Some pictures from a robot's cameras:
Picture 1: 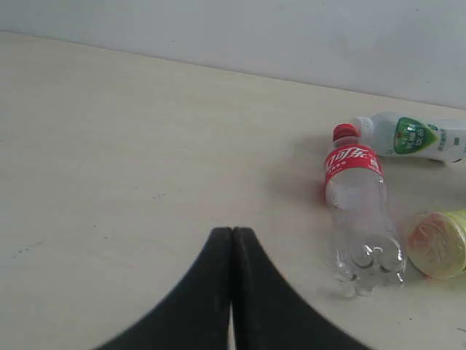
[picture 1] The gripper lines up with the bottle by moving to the right.
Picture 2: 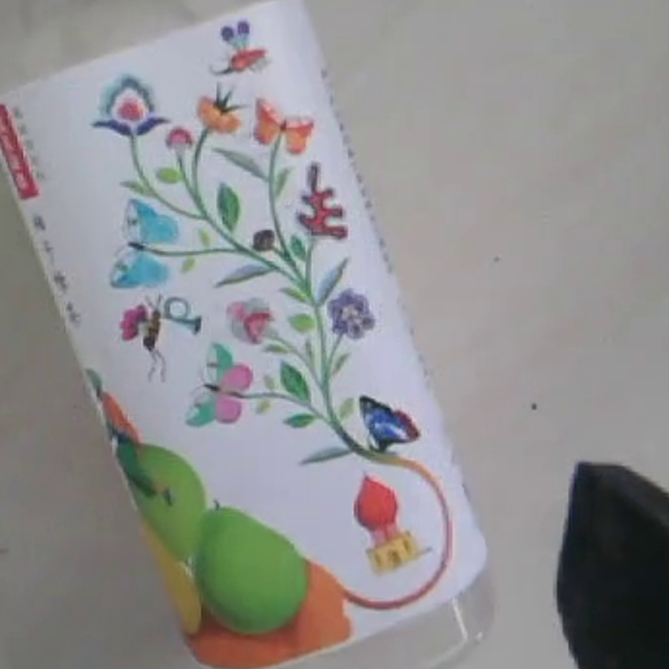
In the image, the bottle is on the left.
